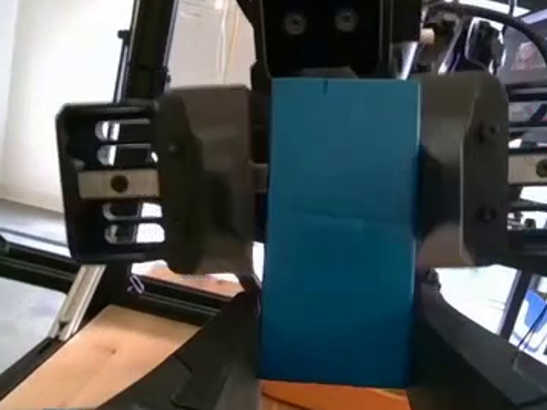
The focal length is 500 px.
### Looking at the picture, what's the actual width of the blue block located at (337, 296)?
2.8 cm

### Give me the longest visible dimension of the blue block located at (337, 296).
5.9 cm

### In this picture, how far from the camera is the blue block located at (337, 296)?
9.6 cm

